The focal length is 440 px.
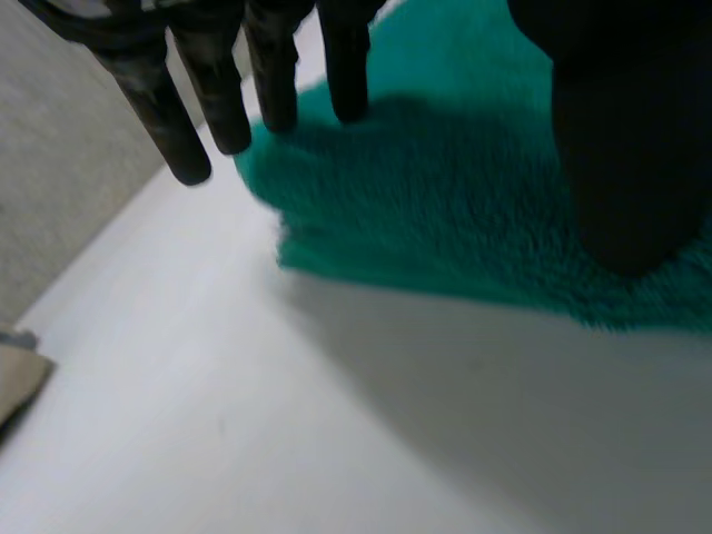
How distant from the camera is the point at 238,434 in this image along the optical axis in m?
0.174

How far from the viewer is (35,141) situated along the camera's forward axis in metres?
0.531

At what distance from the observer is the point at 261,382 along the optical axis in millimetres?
187

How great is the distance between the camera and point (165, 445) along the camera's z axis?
19.6 cm

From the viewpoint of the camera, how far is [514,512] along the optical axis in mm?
112

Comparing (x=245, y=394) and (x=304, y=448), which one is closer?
(x=304, y=448)

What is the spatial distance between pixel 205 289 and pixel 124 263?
7.50 inches

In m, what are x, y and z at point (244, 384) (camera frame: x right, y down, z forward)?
(-0.050, 0.050, 0.192)

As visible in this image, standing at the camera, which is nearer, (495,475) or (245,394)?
(495,475)

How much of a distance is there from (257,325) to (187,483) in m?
0.074

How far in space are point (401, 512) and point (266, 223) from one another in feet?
0.638

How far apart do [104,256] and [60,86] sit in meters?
0.229

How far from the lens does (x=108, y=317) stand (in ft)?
1.117

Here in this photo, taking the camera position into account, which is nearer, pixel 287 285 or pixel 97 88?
pixel 287 285

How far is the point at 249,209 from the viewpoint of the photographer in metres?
0.306

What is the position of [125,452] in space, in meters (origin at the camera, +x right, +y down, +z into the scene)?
(-0.113, 0.089, 0.211)

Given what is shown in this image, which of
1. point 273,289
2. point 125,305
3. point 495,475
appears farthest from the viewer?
point 125,305

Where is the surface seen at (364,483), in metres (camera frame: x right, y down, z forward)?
(0.002, 0.066, 0.136)

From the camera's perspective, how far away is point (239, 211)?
314 millimetres

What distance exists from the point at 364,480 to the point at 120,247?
0.420 meters

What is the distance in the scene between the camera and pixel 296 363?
0.183 m

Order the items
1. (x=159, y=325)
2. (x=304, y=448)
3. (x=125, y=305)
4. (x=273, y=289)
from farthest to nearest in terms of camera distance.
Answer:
(x=125, y=305), (x=159, y=325), (x=273, y=289), (x=304, y=448)

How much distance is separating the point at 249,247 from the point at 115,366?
0.381ft
